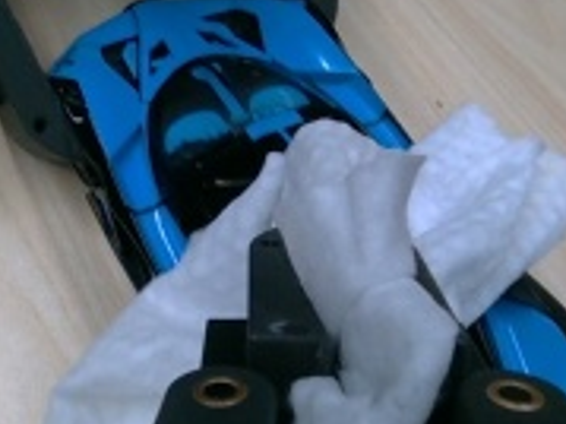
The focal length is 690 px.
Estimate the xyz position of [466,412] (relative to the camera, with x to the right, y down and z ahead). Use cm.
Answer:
(1.8, 1.9, 6.6)

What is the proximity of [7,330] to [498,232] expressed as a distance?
0.320ft

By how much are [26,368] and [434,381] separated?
0.302ft

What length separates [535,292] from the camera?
0.342ft

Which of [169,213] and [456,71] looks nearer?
[169,213]

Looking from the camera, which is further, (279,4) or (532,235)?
(279,4)

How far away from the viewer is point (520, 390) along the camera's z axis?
70 millimetres

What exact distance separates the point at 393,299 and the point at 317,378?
0.012m

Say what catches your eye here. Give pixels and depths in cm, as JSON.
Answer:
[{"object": "crumpled white tissue", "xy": [365, 245], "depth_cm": 8.3}]

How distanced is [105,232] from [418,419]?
9.5 centimetres

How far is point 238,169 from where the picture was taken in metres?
0.140

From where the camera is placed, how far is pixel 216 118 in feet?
0.476

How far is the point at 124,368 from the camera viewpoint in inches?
3.60

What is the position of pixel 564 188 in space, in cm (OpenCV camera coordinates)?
(4.1, -0.3, 10.3)

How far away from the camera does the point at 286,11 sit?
167mm

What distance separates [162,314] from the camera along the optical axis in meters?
0.095

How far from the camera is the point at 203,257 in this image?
9.8 cm

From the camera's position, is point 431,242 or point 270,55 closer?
point 431,242
